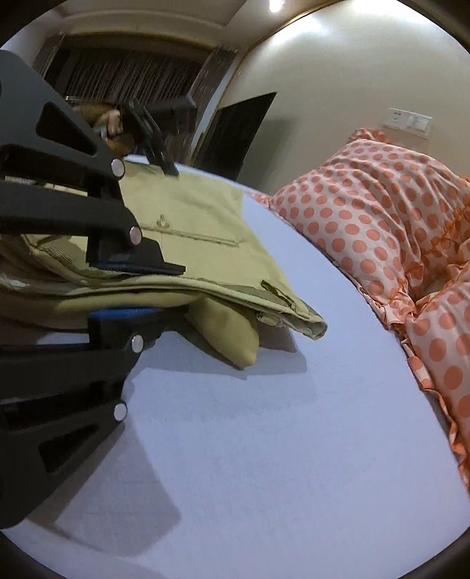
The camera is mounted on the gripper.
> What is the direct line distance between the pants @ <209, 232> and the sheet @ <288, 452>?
About 183 millimetres, straight-line.
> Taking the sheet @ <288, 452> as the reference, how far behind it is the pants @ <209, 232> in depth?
It's 120 millimetres deeper.
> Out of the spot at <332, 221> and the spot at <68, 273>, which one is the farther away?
Probably the spot at <332, 221>.
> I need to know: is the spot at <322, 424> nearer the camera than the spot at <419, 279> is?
yes
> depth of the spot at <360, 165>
I'd say 415 millimetres.
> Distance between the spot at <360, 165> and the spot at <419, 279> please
Close to 298 millimetres.
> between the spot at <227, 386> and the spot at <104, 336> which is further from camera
Looks like the spot at <227, 386>.
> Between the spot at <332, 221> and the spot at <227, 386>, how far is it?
Estimated: 392 millimetres.
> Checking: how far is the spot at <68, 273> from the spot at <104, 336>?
~45 millimetres
